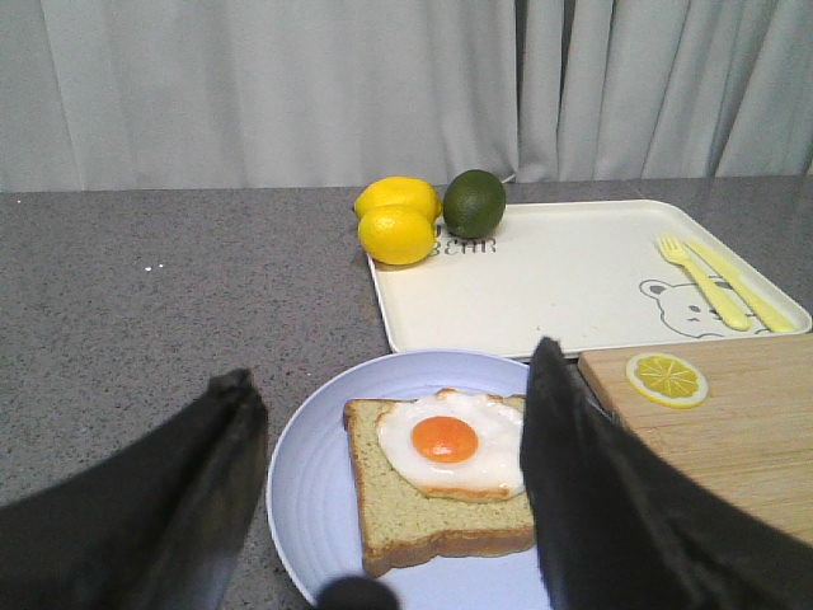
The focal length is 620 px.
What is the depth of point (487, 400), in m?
0.415
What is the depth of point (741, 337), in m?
0.540
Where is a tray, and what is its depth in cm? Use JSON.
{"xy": [574, 273], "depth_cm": 62.1}
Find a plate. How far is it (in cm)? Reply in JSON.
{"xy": [311, 488], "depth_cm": 37.4}
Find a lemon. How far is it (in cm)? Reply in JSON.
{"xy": [396, 234], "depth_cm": 58.2}
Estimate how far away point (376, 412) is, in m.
0.412
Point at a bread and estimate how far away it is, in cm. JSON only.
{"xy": [408, 526], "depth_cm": 34.2}
